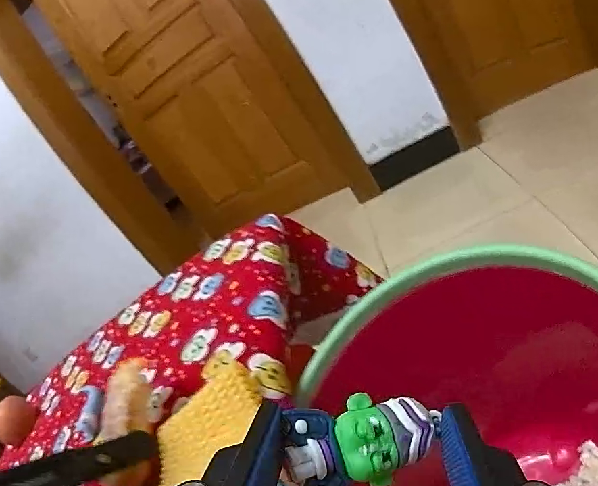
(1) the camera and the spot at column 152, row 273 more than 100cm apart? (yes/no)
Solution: yes
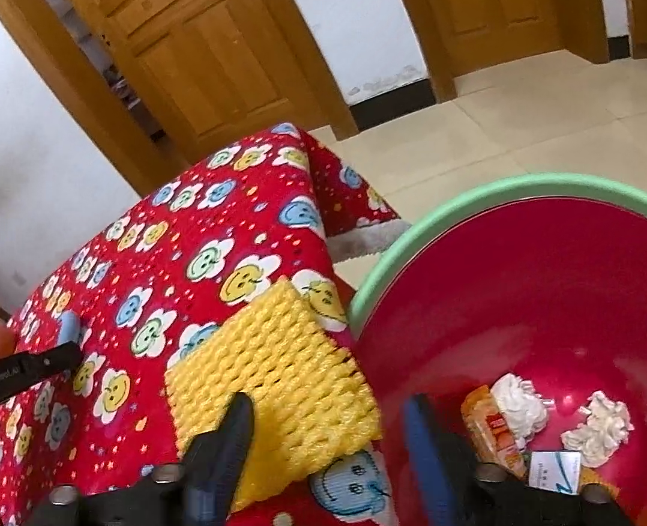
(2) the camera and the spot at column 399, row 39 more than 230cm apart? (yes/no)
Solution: no
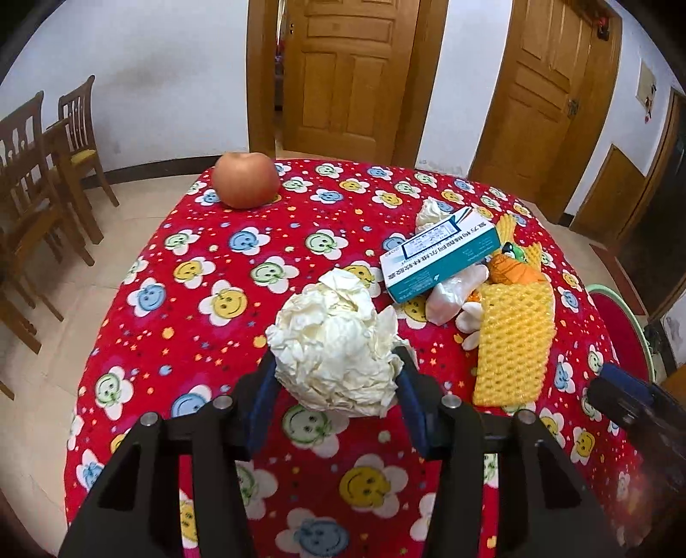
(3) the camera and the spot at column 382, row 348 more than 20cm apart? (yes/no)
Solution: no
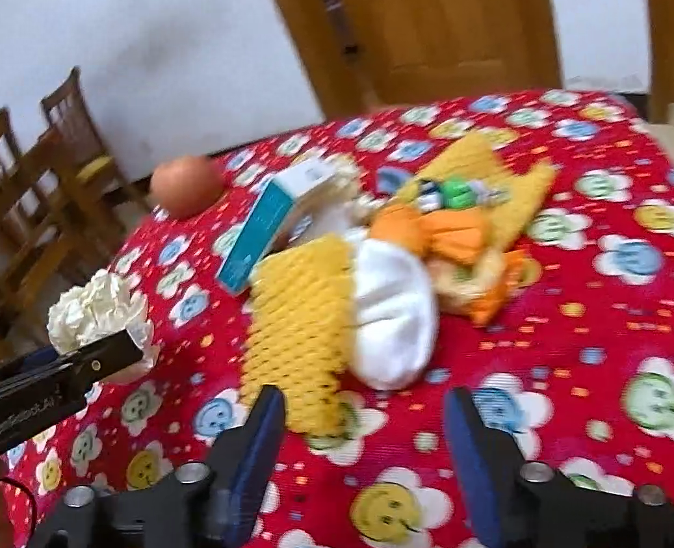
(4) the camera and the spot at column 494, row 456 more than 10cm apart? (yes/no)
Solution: no
